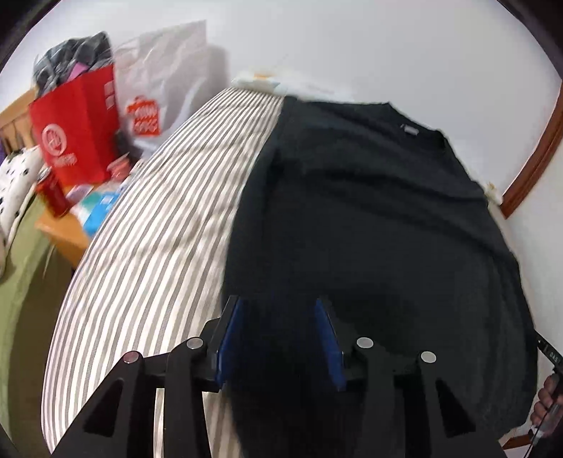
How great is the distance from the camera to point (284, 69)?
0.406 m

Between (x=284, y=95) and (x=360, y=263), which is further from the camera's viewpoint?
(x=284, y=95)

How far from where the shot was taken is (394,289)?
0.161 metres

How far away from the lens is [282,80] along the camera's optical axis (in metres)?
0.404

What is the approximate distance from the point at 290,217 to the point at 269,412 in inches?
5.84

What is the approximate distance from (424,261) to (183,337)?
0.729ft

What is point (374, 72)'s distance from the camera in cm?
38.1

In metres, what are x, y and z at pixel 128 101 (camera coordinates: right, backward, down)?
(-0.327, -0.332, -0.283)

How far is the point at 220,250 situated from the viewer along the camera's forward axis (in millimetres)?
162

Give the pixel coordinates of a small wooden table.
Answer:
(64, 232)

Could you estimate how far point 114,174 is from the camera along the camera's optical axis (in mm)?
387

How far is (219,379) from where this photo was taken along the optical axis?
59 mm

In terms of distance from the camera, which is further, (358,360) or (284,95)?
(284,95)

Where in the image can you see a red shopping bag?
(75, 132)

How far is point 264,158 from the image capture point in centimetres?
21.2

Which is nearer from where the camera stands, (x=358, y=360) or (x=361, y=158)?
(x=358, y=360)

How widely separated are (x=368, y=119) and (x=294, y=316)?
15.86 inches

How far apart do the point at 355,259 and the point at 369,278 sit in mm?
20

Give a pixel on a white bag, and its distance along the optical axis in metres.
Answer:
[164, 75], 0.308 metres

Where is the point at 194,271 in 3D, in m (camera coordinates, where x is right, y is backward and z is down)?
(-0.062, -0.146, 0.029)

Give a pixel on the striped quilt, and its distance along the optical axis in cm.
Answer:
(157,229), 16.0 cm
